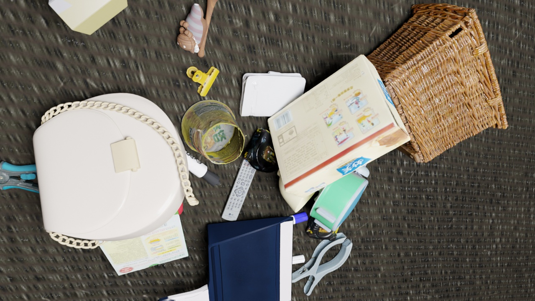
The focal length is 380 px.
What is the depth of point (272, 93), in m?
0.674
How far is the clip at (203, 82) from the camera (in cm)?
64.5
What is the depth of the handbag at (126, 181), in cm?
57.4
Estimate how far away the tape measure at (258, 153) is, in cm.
71.1
